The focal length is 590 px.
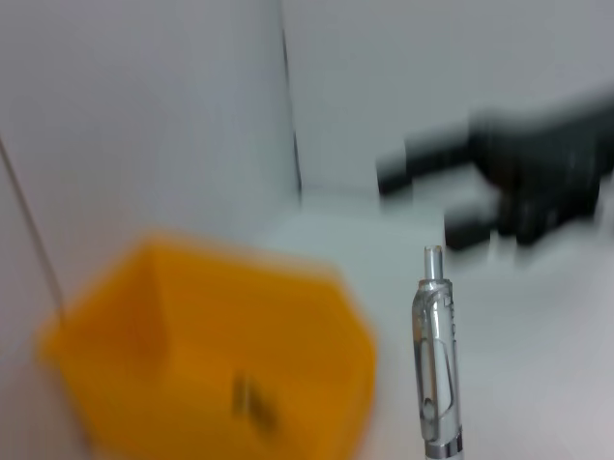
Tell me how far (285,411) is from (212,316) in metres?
0.105

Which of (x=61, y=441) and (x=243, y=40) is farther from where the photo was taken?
(x=243, y=40)

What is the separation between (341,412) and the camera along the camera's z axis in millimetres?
423

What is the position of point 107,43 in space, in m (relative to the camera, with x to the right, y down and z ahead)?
(-0.154, -0.145, 0.460)

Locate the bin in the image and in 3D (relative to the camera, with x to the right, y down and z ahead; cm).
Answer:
(210, 360), at (-9.1, 12.4, 55.6)

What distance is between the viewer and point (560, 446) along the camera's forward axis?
0.453 meters

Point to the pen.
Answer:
(435, 355)

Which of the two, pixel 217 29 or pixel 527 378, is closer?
pixel 527 378

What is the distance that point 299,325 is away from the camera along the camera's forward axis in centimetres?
48.6

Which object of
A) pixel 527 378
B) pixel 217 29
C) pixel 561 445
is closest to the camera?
pixel 561 445

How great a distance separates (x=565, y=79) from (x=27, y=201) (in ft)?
1.685

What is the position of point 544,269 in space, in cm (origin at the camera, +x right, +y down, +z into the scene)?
(25.3, 4.2, 63.4)

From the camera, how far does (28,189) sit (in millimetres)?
410

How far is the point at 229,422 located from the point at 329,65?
0.471m

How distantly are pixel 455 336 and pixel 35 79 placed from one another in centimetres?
41.7

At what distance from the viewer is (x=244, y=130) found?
2.191 ft

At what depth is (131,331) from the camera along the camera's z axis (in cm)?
51.4

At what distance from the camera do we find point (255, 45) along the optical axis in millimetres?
664

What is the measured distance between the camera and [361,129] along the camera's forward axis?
73.5 cm
